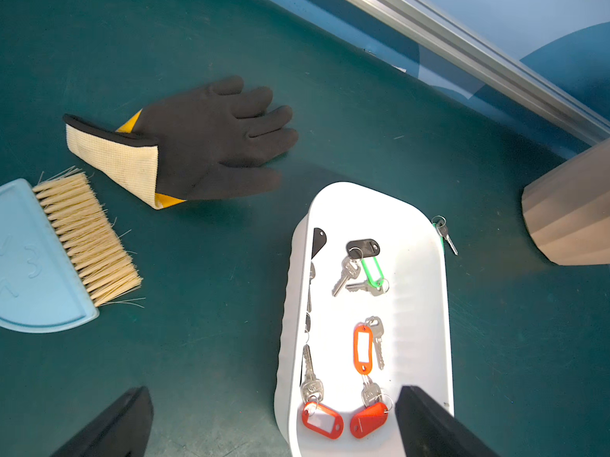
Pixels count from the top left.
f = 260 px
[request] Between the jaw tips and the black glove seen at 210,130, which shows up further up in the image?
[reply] In the image, the black glove seen at 210,130 appears further up.
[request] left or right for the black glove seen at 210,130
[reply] For the black glove seen at 210,130, it's left.
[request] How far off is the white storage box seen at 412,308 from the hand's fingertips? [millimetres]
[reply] The white storage box seen at 412,308 is 242 mm away.
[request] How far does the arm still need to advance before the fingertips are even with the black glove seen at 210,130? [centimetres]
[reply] Still 21.1 cm.
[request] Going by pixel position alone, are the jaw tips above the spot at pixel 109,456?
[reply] Yes.
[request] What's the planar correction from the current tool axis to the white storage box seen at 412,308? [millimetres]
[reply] In gripper coordinates, pointing the fingers straight at the white storage box seen at 412,308 calls for a shift of 150 mm right and 104 mm down.
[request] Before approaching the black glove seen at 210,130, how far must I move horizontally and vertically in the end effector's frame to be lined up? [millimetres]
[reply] To center the black glove seen at 210,130 on the tool axis, the gripper moves 63 mm left and 60 mm up.
